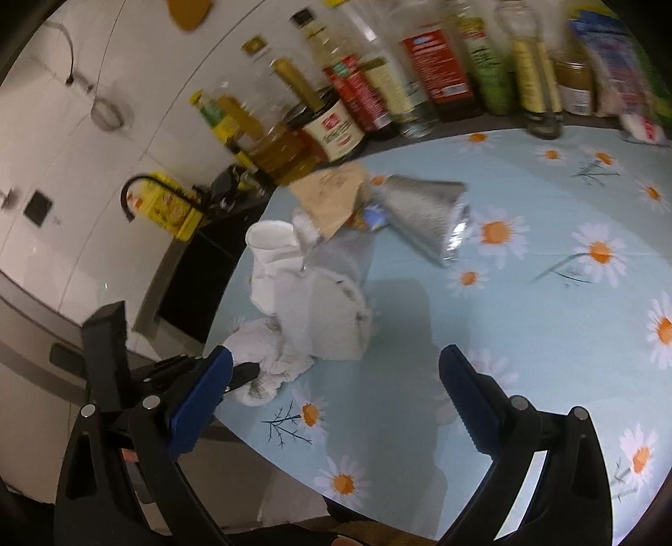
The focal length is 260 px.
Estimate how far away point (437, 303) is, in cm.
20.3
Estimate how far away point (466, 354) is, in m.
0.169
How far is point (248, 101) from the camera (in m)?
0.328
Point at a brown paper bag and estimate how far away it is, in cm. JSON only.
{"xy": [330, 194], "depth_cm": 27.4}
